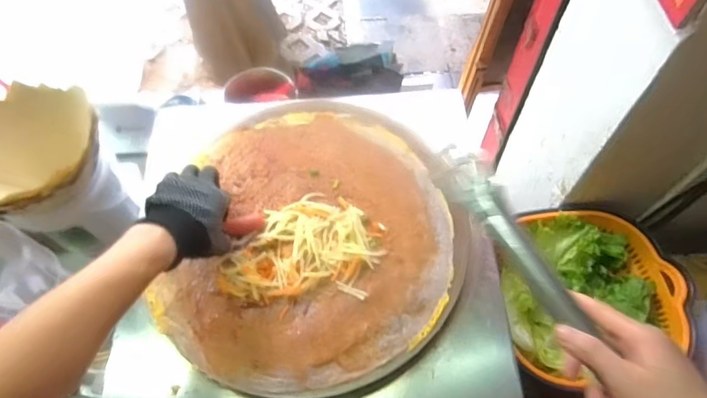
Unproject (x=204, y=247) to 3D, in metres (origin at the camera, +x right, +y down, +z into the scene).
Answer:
(-0.156, 0.051, 0.481)

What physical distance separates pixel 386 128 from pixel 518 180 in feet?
1.274

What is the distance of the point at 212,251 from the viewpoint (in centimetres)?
48.9

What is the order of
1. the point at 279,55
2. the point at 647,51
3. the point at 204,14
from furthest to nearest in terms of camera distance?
the point at 279,55 → the point at 204,14 → the point at 647,51

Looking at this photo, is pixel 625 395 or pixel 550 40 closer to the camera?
pixel 625 395

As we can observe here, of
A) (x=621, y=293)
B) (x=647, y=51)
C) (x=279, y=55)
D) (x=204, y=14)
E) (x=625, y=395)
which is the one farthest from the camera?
(x=279, y=55)

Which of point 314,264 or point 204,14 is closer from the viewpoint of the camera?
point 314,264

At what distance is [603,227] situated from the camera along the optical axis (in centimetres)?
72.0

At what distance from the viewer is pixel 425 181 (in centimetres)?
59.7

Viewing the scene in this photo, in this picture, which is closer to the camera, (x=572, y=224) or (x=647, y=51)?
(x=647, y=51)

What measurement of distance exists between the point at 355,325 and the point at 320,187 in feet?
0.609

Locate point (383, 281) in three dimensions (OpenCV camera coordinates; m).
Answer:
(0.034, 0.094, 0.531)

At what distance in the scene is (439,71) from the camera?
2.453 m

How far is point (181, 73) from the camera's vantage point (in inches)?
101.12

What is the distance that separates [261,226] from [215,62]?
6.506 feet

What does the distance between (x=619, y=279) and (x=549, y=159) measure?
0.679 ft

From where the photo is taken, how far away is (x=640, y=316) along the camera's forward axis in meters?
0.659

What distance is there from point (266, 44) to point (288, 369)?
217.1 cm

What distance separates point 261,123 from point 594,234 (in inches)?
20.34

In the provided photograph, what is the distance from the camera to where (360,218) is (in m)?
0.570

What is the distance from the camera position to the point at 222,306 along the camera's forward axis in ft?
1.730

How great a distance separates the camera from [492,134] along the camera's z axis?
1085 mm

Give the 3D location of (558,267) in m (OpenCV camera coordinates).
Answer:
(0.303, 0.102, 0.703)
